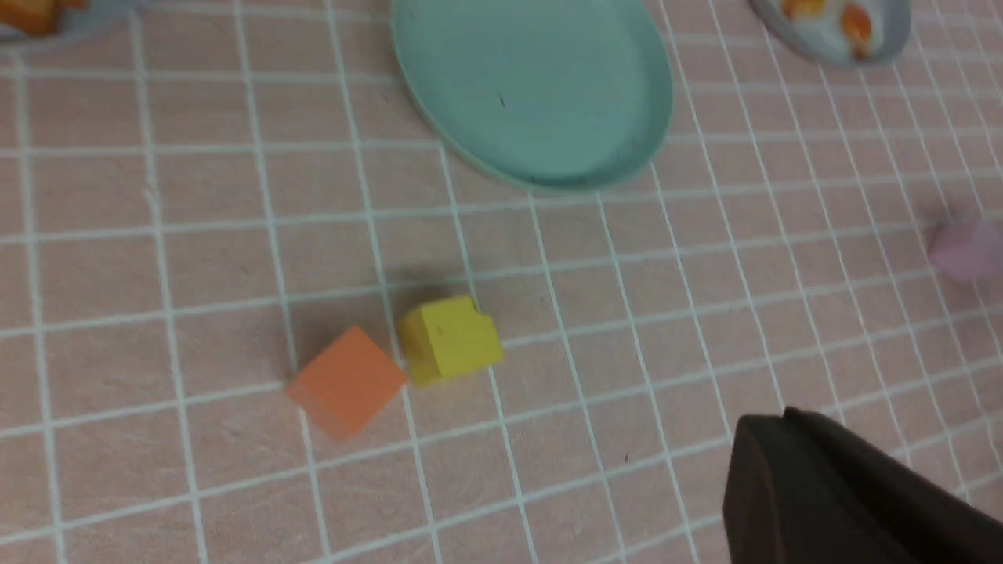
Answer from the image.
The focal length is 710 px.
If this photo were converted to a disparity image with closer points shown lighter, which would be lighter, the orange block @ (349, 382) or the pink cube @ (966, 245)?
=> the orange block
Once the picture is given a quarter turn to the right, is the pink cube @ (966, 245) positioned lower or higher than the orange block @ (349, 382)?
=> lower
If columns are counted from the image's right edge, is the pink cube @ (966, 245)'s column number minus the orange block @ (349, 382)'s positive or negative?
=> negative
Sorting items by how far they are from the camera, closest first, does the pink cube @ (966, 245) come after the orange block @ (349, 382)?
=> yes
